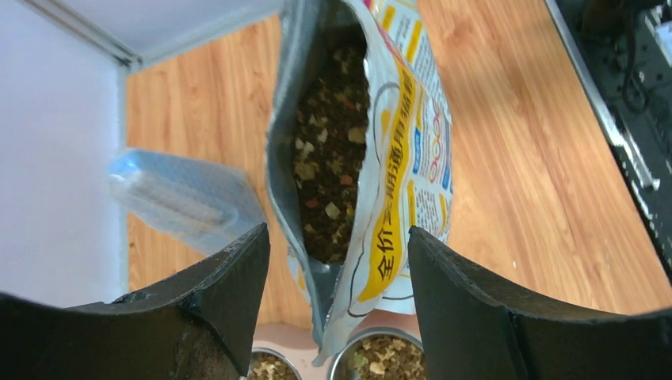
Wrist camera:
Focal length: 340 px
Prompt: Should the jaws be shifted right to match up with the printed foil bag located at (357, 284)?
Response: Yes

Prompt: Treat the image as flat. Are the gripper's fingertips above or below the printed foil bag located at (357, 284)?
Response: Above

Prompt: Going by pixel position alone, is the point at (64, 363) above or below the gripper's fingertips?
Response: Below

